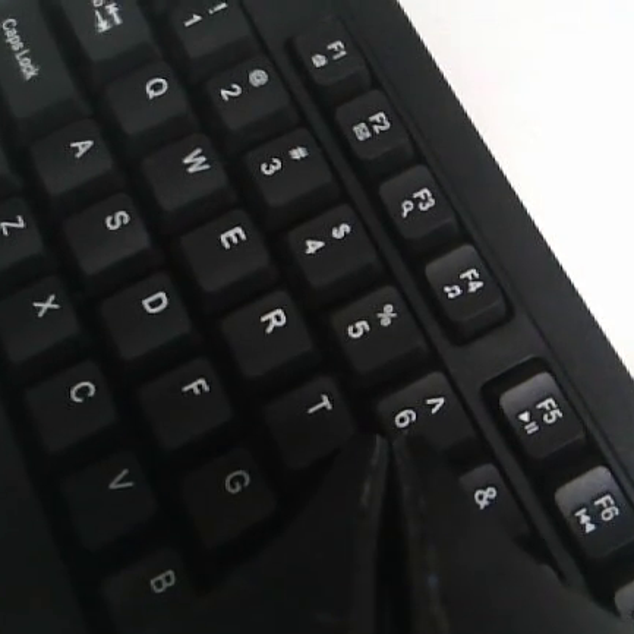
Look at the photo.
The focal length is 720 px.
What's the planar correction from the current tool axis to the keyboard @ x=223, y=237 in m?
Correction is 0.032 metres to the left and 0.039 metres up.
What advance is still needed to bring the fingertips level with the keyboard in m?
Roughly 0.040 metres ahead of the tips.
